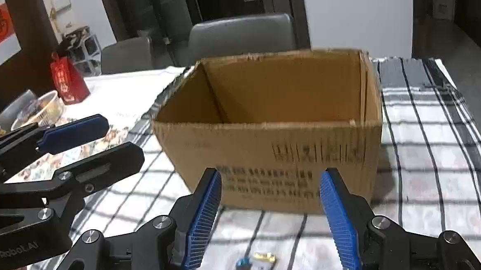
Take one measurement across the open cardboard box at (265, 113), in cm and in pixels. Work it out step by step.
Physical span ≈ 20.4 cm
Opposite edges: (262, 52), (272, 211)
Apparent span = √((272 - 262)² + (211 - 52)²) = 159 px
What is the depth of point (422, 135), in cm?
35.5
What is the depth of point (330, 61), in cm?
31.6
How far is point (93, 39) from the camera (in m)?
1.83
